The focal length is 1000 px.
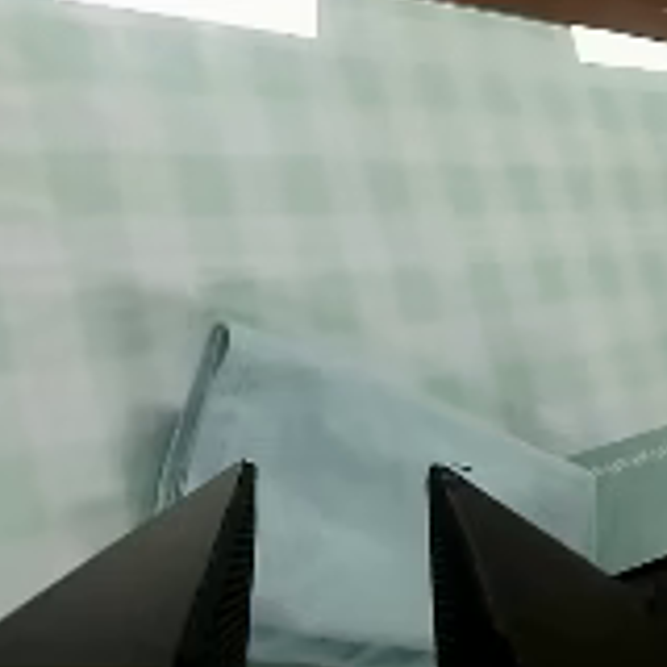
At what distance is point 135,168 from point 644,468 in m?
0.47

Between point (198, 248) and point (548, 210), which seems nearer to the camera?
point (198, 248)

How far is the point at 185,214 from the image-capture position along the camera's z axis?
573 mm

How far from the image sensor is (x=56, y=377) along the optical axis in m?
0.50

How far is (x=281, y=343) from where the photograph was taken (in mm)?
586

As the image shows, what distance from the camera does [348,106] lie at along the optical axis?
684mm

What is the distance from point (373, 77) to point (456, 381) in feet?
0.73

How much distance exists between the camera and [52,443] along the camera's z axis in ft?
1.60

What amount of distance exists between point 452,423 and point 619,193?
32.8cm

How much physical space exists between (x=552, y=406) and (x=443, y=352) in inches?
4.46

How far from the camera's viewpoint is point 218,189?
23.32 inches

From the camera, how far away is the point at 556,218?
0.81 metres

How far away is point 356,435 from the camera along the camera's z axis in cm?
61.1

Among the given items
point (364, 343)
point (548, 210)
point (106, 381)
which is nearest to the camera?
point (106, 381)

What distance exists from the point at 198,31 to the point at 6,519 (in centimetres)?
31.8

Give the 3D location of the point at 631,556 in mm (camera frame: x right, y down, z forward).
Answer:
(226, 170, 754)

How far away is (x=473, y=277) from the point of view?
72.2 centimetres

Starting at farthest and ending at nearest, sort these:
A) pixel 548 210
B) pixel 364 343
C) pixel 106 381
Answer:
pixel 548 210, pixel 364 343, pixel 106 381

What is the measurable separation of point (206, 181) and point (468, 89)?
0.918 feet

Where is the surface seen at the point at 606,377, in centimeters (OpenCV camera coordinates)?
(21.8, 3.5, 79.4)

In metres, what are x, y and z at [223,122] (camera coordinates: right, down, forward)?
(-0.067, -0.127, 0.609)
